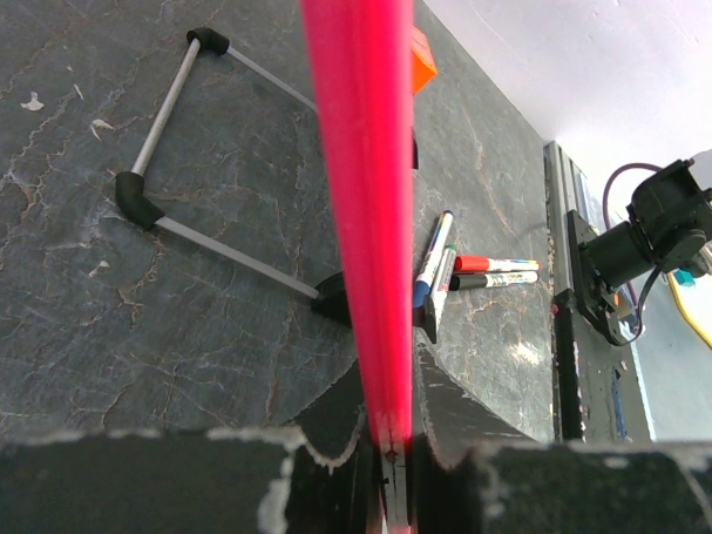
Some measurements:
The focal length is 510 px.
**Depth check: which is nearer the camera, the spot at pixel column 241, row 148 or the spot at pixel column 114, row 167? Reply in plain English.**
the spot at pixel column 114, row 167

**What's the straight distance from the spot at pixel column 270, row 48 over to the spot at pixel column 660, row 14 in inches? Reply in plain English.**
roughly 24 inches

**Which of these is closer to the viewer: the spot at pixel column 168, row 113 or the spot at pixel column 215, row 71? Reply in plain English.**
The spot at pixel column 168, row 113, by the look of it.

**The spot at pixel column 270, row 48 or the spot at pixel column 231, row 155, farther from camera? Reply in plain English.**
The spot at pixel column 270, row 48.

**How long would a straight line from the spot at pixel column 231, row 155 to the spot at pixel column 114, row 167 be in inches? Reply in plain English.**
~3 inches

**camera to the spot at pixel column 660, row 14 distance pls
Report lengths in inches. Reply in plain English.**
The depth is 26 inches.

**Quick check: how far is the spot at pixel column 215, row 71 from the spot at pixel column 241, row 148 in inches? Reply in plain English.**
Best guess: 2 inches.

